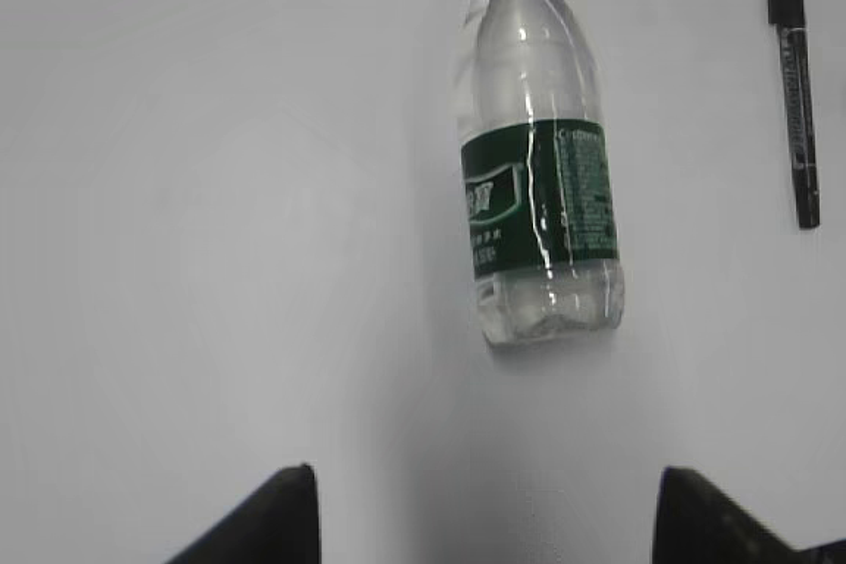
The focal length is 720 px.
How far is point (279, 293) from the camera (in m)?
0.313
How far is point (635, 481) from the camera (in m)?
0.324
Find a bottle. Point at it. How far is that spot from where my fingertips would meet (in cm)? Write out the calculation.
Where the fingertips would meet: pixel (486, 539), depth ~ 12.0 cm
Bottle: pixel (539, 209), depth ~ 26.7 cm
Ahead = object depth - fingertip depth = 26.7 - 12.0 = 14.7 cm
Right of the fingertips ~ 2.3 cm
Down from the fingertips ~ -7.9 cm
Distance = sqrt(ahead**2 + right**2 + down**2) = sqrt(14.7**2 + 2.3**2 + (-7.9)**2) = 16.8 cm
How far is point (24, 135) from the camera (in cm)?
30.6
